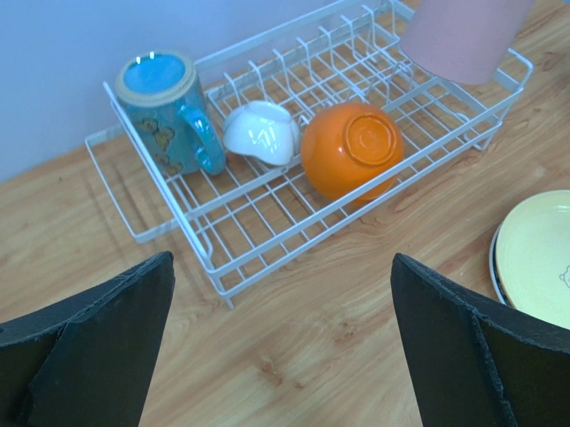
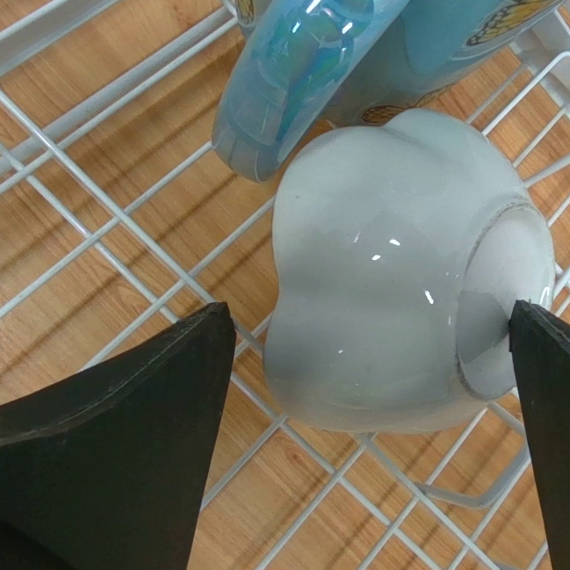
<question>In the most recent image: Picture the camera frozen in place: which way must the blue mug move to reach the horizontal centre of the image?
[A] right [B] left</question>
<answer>B</answer>
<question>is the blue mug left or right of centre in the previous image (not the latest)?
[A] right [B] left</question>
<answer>B</answer>
